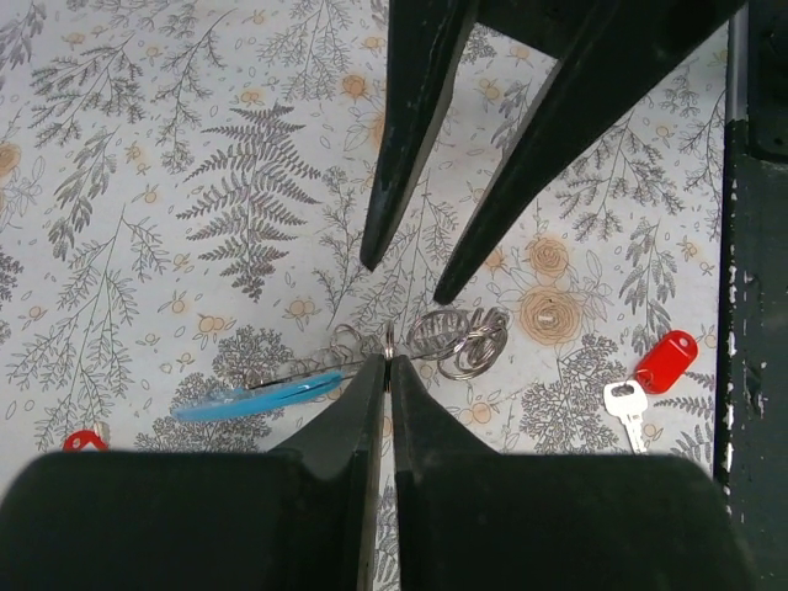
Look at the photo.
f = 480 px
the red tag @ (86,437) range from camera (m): 0.287
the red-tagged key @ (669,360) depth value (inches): 11.7
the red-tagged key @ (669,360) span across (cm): 2.2
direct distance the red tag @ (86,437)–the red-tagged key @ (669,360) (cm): 36.1
